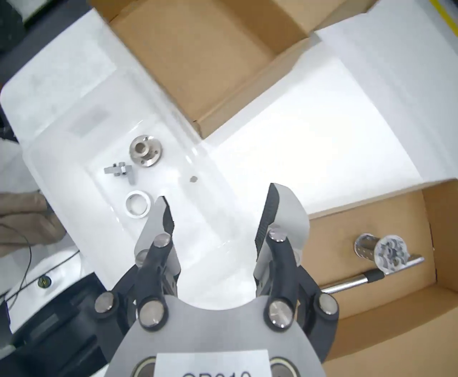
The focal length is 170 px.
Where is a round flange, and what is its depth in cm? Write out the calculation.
Pixel: (145, 149)
Edges: (137, 164), (153, 137)
Apparent size = √((153 − 137)² + (164 − 137)²) = 31 px
True size ≈ 5.5 cm
Distance = focal length × true size / apparent size = 170 × 5.5 / 31 = 30.2 cm
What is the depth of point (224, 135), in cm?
30.5
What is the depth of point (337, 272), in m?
0.286
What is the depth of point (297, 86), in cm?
30.5
